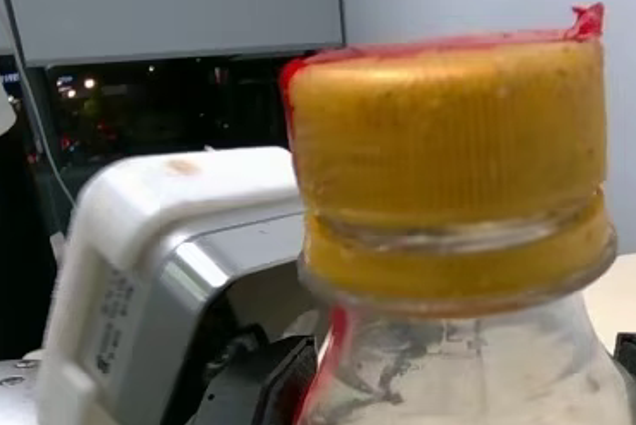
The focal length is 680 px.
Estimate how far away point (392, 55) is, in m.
0.063
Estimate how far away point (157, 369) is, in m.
0.102
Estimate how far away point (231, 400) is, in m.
0.079
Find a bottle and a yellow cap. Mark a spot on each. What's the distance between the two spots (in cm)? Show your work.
Bottle: pixel (482, 186), depth ≈ 6.1 cm
Yellow cap: pixel (451, 157), depth ≈ 6.1 cm
Difference across the image ≈ 0.4 cm
Depth difference = 6.1 - 6.1 = 0.0 cm
Straight-line distance = √(difference across the image² + depth difference²) = √(0.4² + 0.0²) = 0.4 cm
